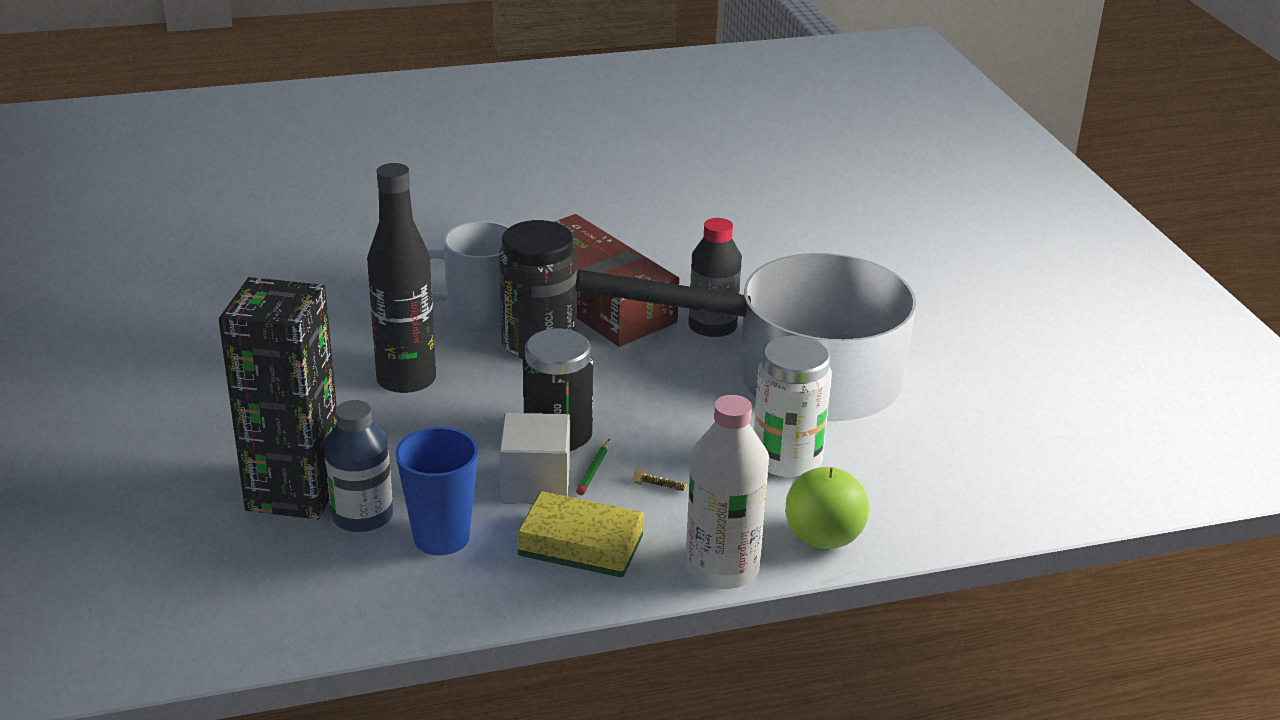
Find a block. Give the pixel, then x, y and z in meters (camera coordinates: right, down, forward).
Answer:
[534,456], at (-0.094, 0.086, 1.437)

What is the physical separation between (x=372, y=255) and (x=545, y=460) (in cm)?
27.5

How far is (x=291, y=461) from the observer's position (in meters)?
1.41

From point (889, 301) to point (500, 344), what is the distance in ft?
1.33

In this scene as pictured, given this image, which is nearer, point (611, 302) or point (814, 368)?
point (814, 368)

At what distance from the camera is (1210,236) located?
370.7 centimetres

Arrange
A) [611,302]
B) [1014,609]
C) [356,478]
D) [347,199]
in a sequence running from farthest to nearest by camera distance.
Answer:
[1014,609] > [347,199] > [611,302] > [356,478]

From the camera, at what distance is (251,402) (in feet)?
4.53

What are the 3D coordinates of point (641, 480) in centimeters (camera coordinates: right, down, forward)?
(0.1, 11.1, 149.2)

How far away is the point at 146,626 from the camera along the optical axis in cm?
132.1

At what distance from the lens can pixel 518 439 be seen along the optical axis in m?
1.45

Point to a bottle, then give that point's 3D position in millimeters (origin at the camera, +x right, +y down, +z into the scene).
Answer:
[400, 290], at (-229, -66, 1547)

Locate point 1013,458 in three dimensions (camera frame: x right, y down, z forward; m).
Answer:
(0.356, 0.094, 1.544)

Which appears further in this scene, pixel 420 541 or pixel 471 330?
pixel 471 330

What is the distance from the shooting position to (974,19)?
3.40 metres

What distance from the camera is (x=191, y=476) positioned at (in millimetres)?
1490

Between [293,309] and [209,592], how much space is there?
0.812 ft

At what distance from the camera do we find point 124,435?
1.54 meters

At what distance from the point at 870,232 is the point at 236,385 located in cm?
83.7
